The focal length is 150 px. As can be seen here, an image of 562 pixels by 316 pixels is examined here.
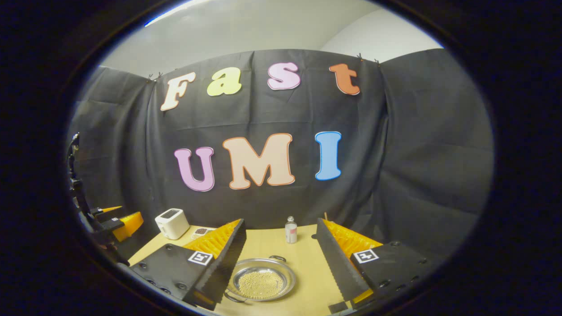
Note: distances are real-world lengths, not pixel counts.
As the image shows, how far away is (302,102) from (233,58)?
557 mm

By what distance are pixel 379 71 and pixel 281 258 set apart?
1.462m

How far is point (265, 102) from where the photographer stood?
0.721 m

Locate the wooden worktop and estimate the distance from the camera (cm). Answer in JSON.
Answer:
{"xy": [302, 263], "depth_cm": 46.3}

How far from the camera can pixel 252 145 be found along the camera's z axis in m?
0.745

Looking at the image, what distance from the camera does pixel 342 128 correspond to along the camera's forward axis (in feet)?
2.539

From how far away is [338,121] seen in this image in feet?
2.514

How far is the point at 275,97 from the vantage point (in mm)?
722

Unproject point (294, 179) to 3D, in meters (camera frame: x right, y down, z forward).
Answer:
(0.078, 0.138, 0.792)

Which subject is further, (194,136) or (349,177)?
(349,177)

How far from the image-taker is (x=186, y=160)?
0.706 metres

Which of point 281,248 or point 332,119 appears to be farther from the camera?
point 332,119

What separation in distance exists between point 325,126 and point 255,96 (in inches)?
16.84

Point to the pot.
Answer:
(261, 279)

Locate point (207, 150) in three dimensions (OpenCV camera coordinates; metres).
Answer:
(-0.405, -0.050, 0.714)

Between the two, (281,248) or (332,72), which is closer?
(281,248)

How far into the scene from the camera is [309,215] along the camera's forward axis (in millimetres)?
833

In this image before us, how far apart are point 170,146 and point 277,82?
2.521ft

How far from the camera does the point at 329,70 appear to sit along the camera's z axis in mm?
716
